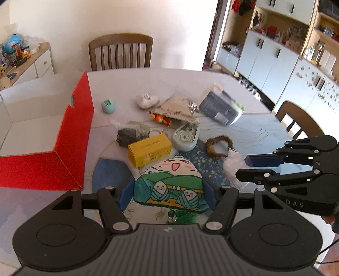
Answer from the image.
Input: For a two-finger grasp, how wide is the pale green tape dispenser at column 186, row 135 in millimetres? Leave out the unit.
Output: 53
